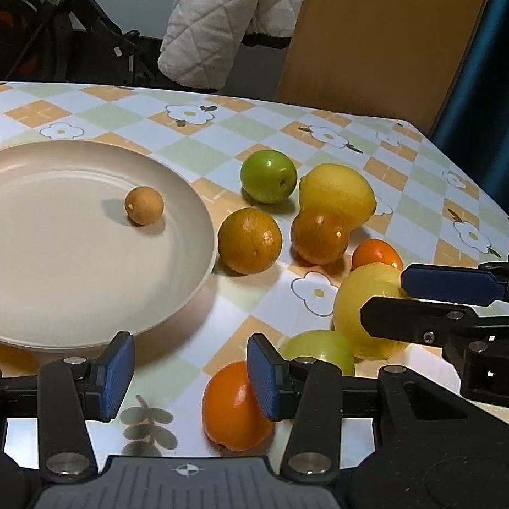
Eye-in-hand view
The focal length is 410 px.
Suppose a cable pulls the green apple and the bright orange at (234, 409) toward the lens at the same speed. Does the bright orange at (234, 409) arrive first? yes
Turn the image a quarter turn anticlockwise: which of the green apple or the bright orange at (234, 409) is then nearer the right-hand edge? the bright orange
Does reaching the green apple with the camera take a longer move than reaching the bright orange at (234, 409)? yes
